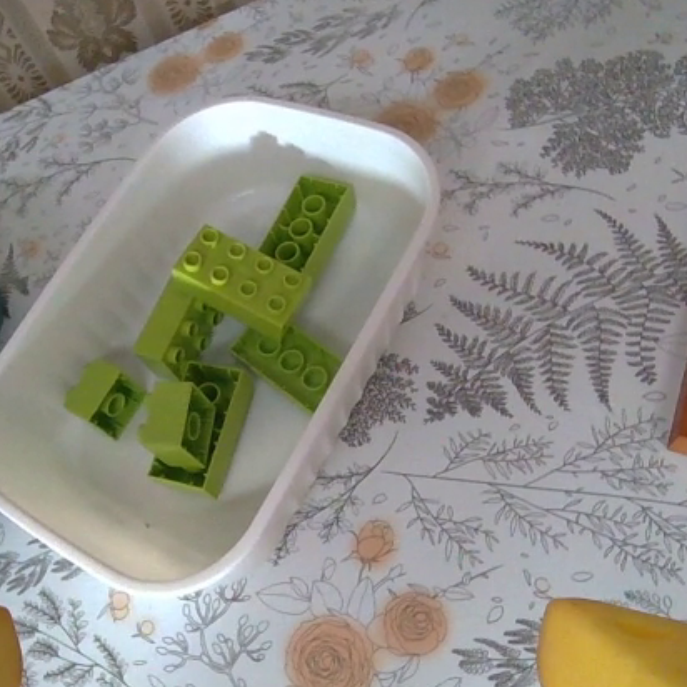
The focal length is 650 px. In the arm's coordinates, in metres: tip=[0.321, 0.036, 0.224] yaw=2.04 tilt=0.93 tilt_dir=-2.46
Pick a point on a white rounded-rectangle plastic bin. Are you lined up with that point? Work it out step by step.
White rounded-rectangle plastic bin: pixel (224, 169)
Where the gripper would land if lowered straight down: (414, 685)
Error right in the image ≈ -0.075 m
Error up in the image ≈ 0.275 m
Image right, in the arm's axes = (cos(yaw), sin(yaw)) = (cos(2.04), sin(2.04)) = (-0.452, 0.892)
Image up, in the arm's axes = (-sin(yaw), cos(yaw)) = (-0.892, -0.452)
Move = error right × image right + error up × image up = -0.075 × (-0.452, 0.892) + 0.275 × (-0.892, -0.452) = (-0.211, -0.191) m
Target = tip + move = (0.321, 0.036) + (-0.211, -0.191) = (0.110, -0.155) m
Length of the move = √((-0.211)² + (-0.191)²) = 0.285 m
Lined up (within 0.02 m)? 0.285 ≥ 0.02, so no
